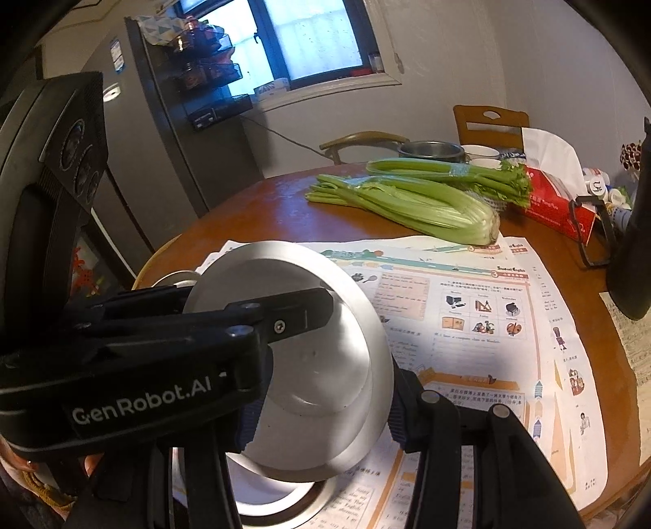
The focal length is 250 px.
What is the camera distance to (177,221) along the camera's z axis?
3.215 feet

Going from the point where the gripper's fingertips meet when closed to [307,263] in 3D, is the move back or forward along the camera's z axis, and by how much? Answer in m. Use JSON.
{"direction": "back", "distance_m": 0.036}

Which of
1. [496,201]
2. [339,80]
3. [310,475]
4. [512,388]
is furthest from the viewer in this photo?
[339,80]

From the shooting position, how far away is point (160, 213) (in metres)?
0.96

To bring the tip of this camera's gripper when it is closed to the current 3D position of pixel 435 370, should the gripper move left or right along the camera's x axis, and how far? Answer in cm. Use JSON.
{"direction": "right", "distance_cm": 10.2}

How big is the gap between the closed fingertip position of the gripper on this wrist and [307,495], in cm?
12.7

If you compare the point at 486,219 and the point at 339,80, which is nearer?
the point at 486,219

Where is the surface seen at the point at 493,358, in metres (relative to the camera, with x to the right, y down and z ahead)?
(0.163, 0.071, 0.191)

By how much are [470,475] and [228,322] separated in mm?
198

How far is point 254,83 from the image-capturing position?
113.0cm

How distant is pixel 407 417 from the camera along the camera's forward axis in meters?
0.07

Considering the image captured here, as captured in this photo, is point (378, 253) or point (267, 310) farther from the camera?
point (378, 253)

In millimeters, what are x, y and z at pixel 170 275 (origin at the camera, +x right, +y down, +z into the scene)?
(-242, -14, 344)

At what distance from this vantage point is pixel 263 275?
118 mm

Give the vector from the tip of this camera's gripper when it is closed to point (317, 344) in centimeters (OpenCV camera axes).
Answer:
(-0.4, -0.5, 0.1)

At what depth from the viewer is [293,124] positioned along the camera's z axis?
120.2cm

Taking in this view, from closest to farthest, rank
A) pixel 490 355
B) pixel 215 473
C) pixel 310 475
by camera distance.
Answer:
1. pixel 215 473
2. pixel 310 475
3. pixel 490 355

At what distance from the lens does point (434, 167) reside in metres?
0.40

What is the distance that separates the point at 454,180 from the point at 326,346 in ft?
1.25

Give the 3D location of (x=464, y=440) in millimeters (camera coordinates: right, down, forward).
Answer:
(47, 51, 60)

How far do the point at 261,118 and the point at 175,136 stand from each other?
0.61 metres

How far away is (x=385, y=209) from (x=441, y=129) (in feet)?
3.63

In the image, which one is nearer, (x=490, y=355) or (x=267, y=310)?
(x=267, y=310)

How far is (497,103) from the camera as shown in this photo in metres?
0.83

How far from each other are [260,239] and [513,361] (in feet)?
1.48

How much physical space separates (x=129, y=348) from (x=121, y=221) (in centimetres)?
154.3

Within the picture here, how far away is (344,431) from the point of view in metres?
0.10
